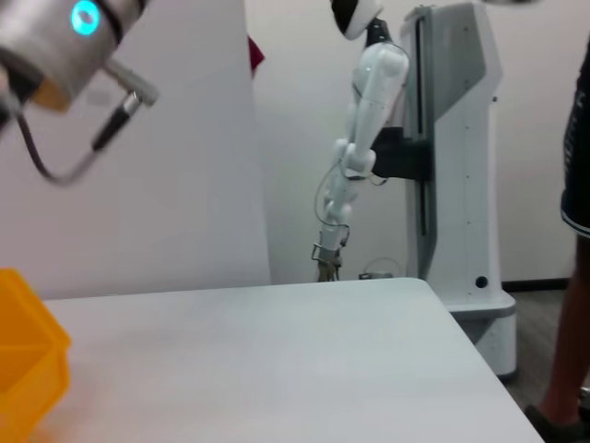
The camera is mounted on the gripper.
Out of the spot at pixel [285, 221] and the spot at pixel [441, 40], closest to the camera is the spot at pixel [441, 40].
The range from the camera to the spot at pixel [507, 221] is 2.87 meters.
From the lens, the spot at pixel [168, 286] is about 0.79 meters away.
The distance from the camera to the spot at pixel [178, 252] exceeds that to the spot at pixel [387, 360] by 0.28 meters.
